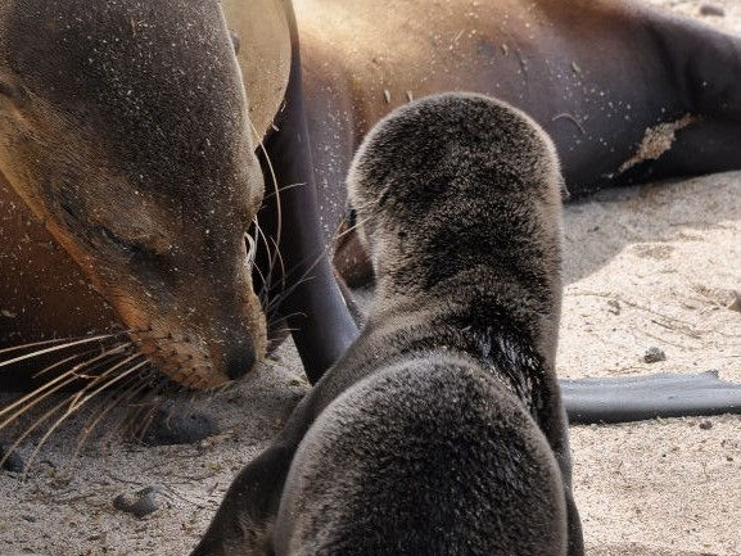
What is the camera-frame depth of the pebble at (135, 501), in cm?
785.5
